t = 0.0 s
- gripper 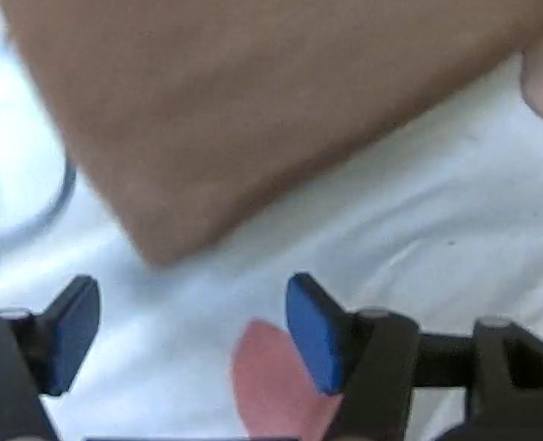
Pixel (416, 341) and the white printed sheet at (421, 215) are 128 millimeters apart.
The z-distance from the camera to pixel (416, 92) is 188 millimeters.
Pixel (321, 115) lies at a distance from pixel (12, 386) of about 135 millimeters.
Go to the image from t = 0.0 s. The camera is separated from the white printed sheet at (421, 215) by 218 millimeters.
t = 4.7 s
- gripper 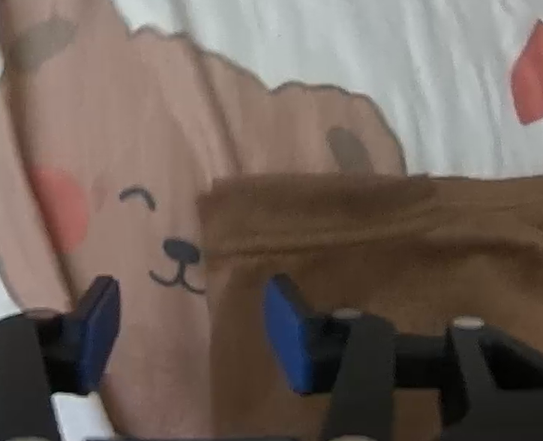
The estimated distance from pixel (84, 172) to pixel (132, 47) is 58 millimeters.
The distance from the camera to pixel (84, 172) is 207 millimeters.
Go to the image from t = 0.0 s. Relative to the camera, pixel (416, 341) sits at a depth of 97 millimeters.
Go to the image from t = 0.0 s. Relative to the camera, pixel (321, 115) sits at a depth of 182 millimeters.
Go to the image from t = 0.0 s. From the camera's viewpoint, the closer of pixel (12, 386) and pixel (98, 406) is pixel (12, 386).
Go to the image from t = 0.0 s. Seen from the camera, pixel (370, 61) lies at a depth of 183 millimeters.
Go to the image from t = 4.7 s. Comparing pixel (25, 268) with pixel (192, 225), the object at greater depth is pixel (192, 225).
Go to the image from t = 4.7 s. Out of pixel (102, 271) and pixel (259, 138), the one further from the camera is pixel (259, 138).
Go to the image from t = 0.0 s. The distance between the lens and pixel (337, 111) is 183 millimeters.
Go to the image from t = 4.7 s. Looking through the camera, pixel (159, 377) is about 205 millimeters away.
